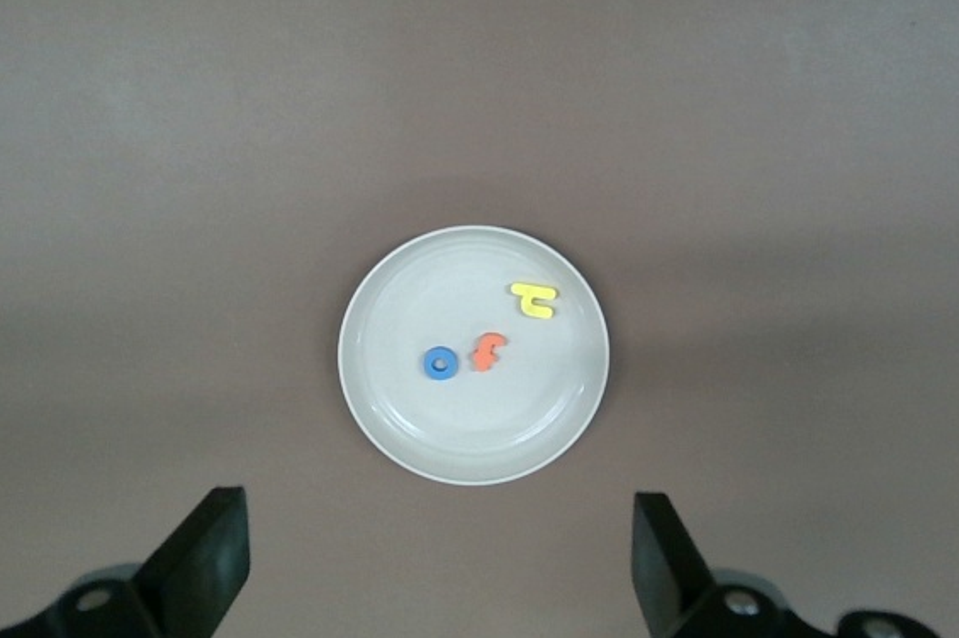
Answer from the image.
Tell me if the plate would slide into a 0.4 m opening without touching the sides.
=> Yep.
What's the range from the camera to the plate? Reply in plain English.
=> The depth is 0.498 m.
